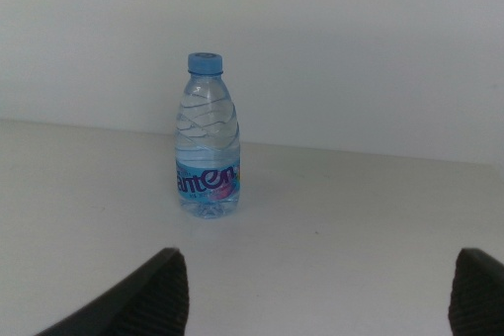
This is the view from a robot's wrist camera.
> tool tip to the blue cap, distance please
About 34.7 centimetres.
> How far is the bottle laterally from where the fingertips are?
Left by 9.9 centimetres.
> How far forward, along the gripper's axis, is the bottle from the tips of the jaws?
About 32.4 centimetres.
